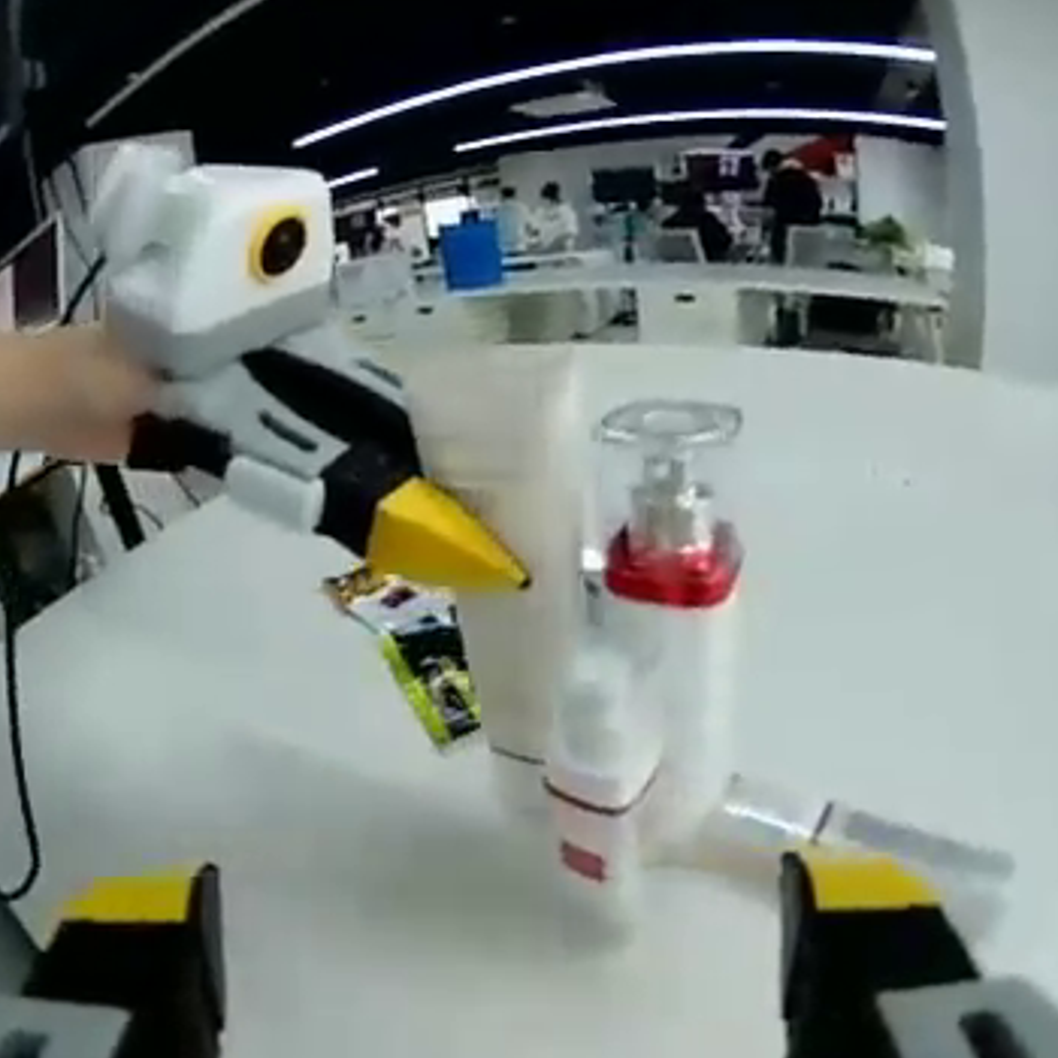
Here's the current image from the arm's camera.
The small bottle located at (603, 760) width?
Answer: Close to 2.7 cm.
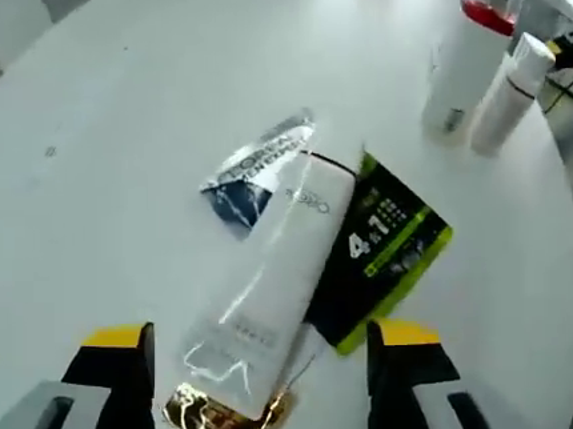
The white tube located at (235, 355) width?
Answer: Close to 4.5 cm.
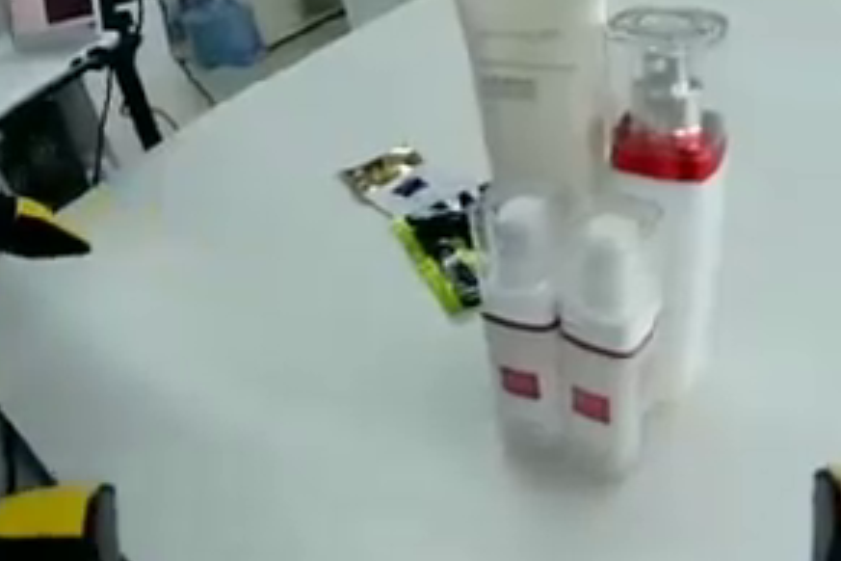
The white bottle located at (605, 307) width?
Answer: Close to 2.9 cm.
